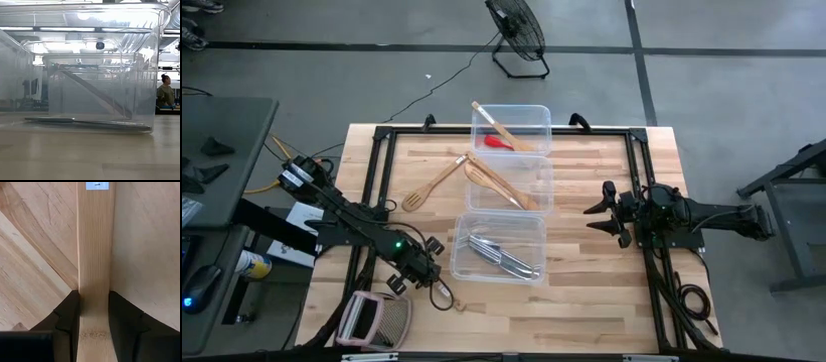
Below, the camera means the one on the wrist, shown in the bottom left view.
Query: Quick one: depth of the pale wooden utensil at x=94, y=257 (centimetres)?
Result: 9.8 centimetres
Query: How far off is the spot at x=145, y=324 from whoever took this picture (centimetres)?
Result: 6.6 centimetres
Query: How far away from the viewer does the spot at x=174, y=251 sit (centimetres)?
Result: 10.6 centimetres
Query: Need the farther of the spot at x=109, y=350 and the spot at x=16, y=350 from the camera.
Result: The spot at x=109, y=350
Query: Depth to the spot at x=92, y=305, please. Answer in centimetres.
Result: 10.5 centimetres
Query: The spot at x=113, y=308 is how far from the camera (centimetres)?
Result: 8.9 centimetres
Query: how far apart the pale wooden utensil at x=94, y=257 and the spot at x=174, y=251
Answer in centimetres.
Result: 5.1 centimetres
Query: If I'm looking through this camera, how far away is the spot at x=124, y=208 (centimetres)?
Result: 9.9 centimetres
